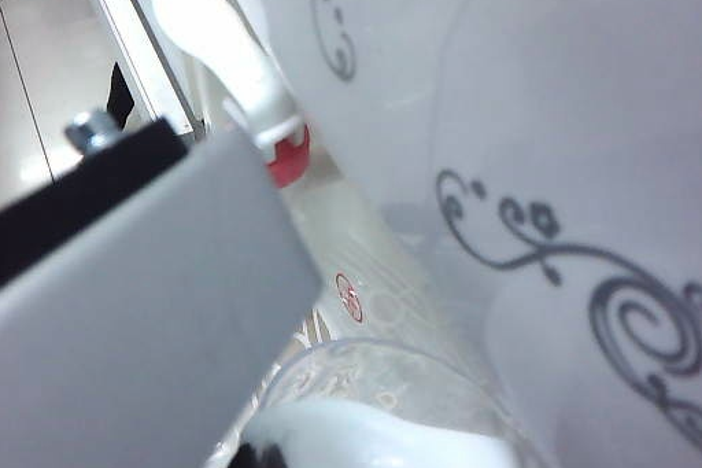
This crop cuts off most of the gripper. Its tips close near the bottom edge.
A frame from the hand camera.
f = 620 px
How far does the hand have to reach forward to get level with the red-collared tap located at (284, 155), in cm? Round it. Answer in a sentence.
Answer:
In the pointing direction, the distance still to close between the jaws and the red-collared tap located at (284, 155) is 9 cm.
